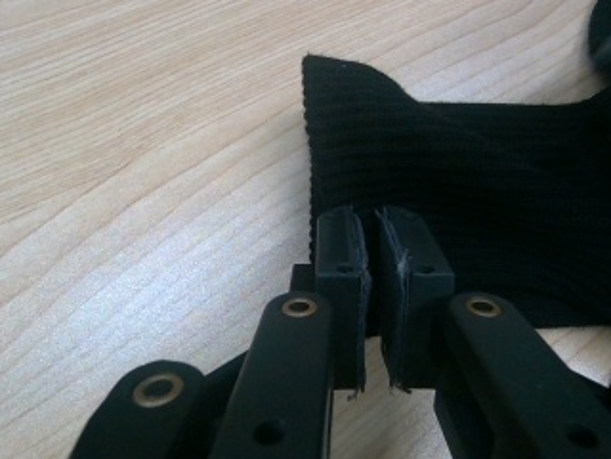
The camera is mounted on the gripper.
- farther from camera: the point at <449, 335> or the point at <327, 217>?
- The point at <327, 217>
- Which is the more faraway one, the black ribbed cloth near <516, 220> or the point at <453, 398>?
- The black ribbed cloth near <516, 220>
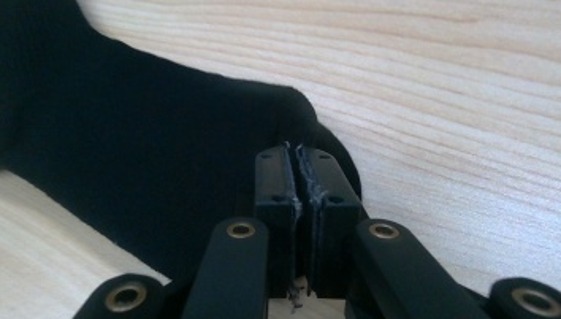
- farther from camera: the point at <209, 108> or the point at <452, 243>?
- The point at <209, 108>
- Which is the more faraway one, the sock near <129, 154> or the point at <316, 175>?
- The sock near <129, 154>
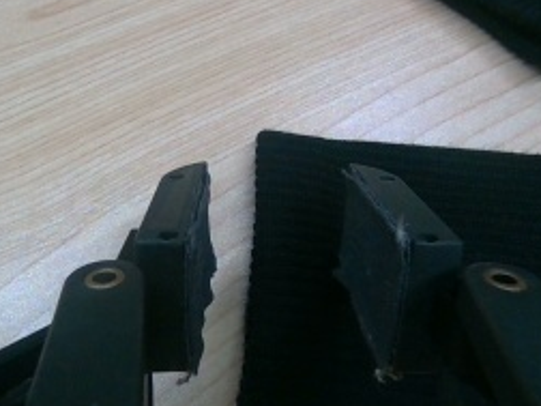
- Which is the more faraway one, the point at <391, 147> or the point at <84, 56>?
- The point at <84, 56>
